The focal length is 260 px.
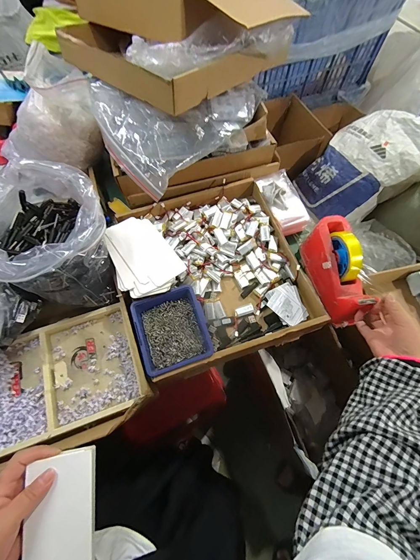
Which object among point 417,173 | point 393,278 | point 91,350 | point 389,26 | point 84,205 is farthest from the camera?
point 389,26

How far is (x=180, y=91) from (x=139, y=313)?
1.340 feet

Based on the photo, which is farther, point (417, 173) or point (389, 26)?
point (389, 26)

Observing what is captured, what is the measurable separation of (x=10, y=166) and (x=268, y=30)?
526 mm

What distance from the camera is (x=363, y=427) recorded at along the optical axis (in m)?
0.308

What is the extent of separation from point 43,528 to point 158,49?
700 mm

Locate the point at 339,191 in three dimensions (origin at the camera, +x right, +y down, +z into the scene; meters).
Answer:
(0.553, -0.377, 1.127)

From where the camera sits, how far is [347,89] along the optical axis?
4.556ft

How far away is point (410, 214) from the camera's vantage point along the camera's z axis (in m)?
1.080

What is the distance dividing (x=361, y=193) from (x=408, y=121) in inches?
11.30

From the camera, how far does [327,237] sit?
519 mm

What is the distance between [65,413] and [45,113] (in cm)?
59.3

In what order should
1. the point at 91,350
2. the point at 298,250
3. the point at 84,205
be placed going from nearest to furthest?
the point at 84,205, the point at 91,350, the point at 298,250

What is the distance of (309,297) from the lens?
1.733 ft

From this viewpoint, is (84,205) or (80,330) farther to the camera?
(80,330)

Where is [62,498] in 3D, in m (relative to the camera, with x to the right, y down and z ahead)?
(-0.166, 0.246, 0.298)

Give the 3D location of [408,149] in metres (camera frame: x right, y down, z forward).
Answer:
(0.755, -0.497, 1.006)

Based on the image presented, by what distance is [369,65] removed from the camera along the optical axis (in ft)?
4.391

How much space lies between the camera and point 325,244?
51.5 centimetres

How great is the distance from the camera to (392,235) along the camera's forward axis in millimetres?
1143

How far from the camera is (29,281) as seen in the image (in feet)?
1.429

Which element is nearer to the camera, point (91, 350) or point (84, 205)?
point (84, 205)

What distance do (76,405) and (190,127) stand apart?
578 millimetres
